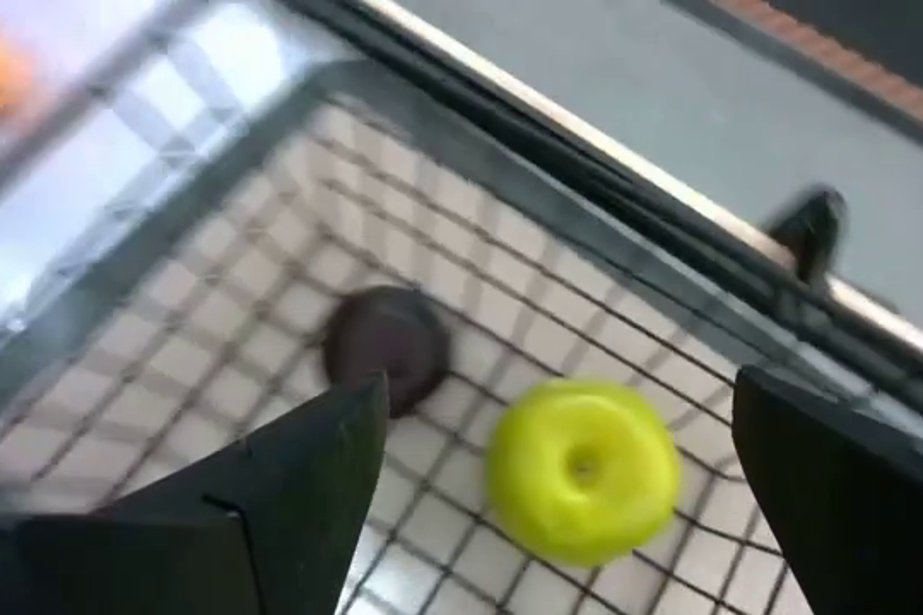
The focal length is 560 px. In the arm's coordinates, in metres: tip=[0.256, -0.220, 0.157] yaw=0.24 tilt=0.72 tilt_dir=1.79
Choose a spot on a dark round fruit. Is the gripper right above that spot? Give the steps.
Dark round fruit: pixel (387, 347)
Going straight down, the gripper lands at: (542, 452)
Offset right in the image ≈ -0.061 m
Offset up in the image ≈ 0.042 m
Image right, in the arm's axes = (cos(yaw), sin(yaw)) = (cos(0.24), sin(0.24)) = (0.971, 0.238)
Image up, in the arm's axes = (-sin(yaw), cos(yaw)) = (-0.238, 0.971)
Move = offset right * image right + offset up * image up = -0.061 * (0.971, 0.238) + 0.042 * (-0.238, 0.971) = (-0.069, 0.026) m
New position = tip + move = (0.256, -0.220) + (-0.069, 0.026) = (0.187, -0.194) m
Length of the move = sqrt((-0.069)^2 + 0.026^2) = 0.074 m
Lined up (within 0.02 m)? 0.074 >= 0.02, so no
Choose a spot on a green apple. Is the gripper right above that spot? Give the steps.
Green apple: pixel (583, 470)
Going straight down, the gripper lands at: (542, 452)
Offset right in the image ≈ 0.015 m
Offset up in the image ≈ -0.006 m
Image right, in the arm's axes = (cos(yaw), sin(yaw)) = (cos(0.24), sin(0.24)) = (0.971, 0.238)
Image up, in the arm's axes = (-sin(yaw), cos(yaw)) = (-0.238, 0.971)
Move = offset right * image right + offset up * image up = 0.015 * (0.971, 0.238) + (-0.006) * (-0.238, 0.971) = (0.016, -0.002) m
New position = tip + move = (0.256, -0.220) + (0.016, -0.002) = (0.272, -0.222) m
Length of the move = sqrt(0.016^2 + (-0.002)^2) = 0.016 m
Lined up (within 0.02 m)? 0.016 < 0.02, so yes
